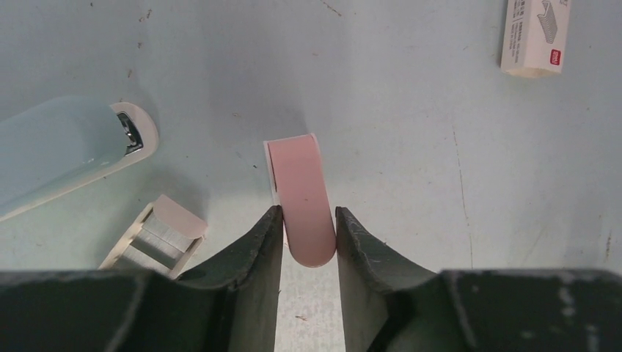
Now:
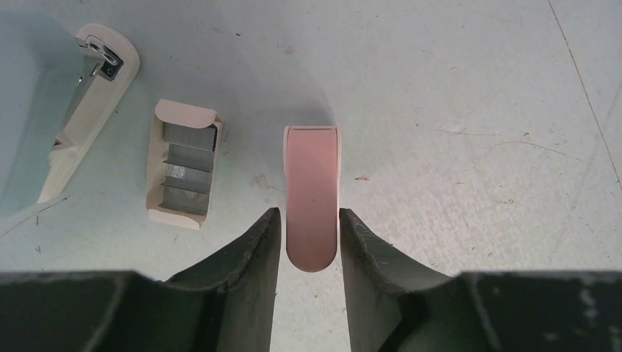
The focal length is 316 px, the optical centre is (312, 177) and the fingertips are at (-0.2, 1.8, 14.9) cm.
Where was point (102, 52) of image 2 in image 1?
[128, 130]
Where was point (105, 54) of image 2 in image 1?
[130, 133]
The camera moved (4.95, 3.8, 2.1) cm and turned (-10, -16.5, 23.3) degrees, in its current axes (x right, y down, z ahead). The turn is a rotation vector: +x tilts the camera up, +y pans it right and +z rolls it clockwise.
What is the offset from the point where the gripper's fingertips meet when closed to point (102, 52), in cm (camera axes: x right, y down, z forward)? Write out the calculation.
Match in image 1: (128, 130)
Lens distortion: small
Without the rotation = (128, 130) rotated by (10, 16.5, -23.3) degrees = (217, 135)
Disparity in x = 217 - 102 = 115 px
Pixels from centre = 217 - 312 = -95 px
Depth = (focal length * move right - pixels from centre * move ahead) / disparity = (316 * 4.95 - (-95) * 2.1) / 115 = (1564.2 - (-199.5)) / 115 = 1763.7 / 115 = 15.3 cm
Right of the camera = (x - centre x) * depth / focal length = (102 - 312) * 15.3 / 316 = -10.2 cm
Down from the camera = (y - centre y) * depth / focal length = (52 - 177) * 15.3 / 316 = -6.1 cm
From the fingertips = (right, down, depth) - fingertips = (-10.2, -6.1, 15.3) - (-0.2, 1.8, 14.9) = (-10.0, -7.9, 0.4) cm
If I closed now, would that point be between the fingertips? no
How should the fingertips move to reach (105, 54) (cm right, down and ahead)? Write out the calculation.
Match in image 1: (130, 133)
Lens distortion: small
Without the rotation = (130, 133) rotated by (10, 16.5, -23.3) degrees = (220, 137)
Disparity in x = 220 - 105 = 115 px
Pixels from centre = 220 - 312 = -92 px
Depth = (focal length * move right - pixels from centre * move ahead) / disparity = (316 * 4.95 - (-92) * 2.1) / 115 = (1564.2 - (-193.2)) / 115 = 1757.4 / 115 = 15.3 cm
Right of the camera: about -10.2 cm
Down from the camera: about -6.0 cm
From the fingertips = (right, down, depth) - fingertips = (-10.2, -6.0, 15.3) - (-0.2, 1.8, 14.9) = (-10.0, -7.8, 0.4) cm
If I closed now, would that point be between the fingertips? no
